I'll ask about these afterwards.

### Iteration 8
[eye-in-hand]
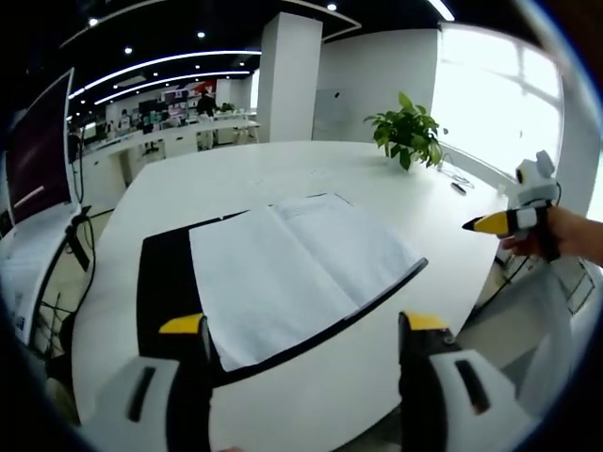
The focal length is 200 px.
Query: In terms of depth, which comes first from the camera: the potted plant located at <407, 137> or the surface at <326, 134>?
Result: The potted plant located at <407, 137>.

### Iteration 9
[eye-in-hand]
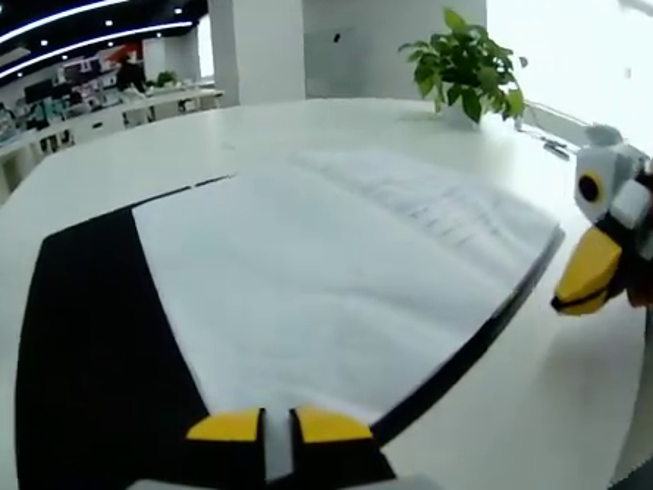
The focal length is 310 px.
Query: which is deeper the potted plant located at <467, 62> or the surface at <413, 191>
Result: The potted plant located at <467, 62>.
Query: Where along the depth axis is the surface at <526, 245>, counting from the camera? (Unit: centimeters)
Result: 23.1 cm.
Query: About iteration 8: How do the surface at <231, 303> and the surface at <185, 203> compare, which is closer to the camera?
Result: The surface at <231, 303>.
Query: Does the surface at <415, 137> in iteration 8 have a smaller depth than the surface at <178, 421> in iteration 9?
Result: No.
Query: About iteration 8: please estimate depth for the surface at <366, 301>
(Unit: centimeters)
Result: 24.8 cm.
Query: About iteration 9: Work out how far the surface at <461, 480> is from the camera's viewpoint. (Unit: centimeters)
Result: 9.3 cm.
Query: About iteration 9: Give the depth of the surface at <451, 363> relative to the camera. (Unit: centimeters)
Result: 14.4 cm.
